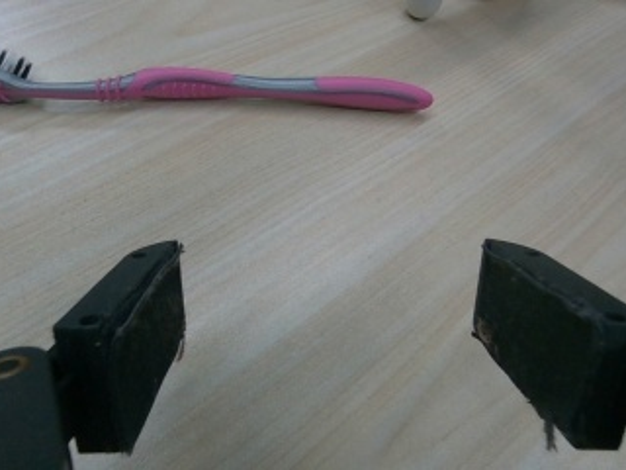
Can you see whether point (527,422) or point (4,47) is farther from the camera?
Point (4,47)
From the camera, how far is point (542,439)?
Approximately 12.3 centimetres
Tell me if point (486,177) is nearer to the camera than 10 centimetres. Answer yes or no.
No
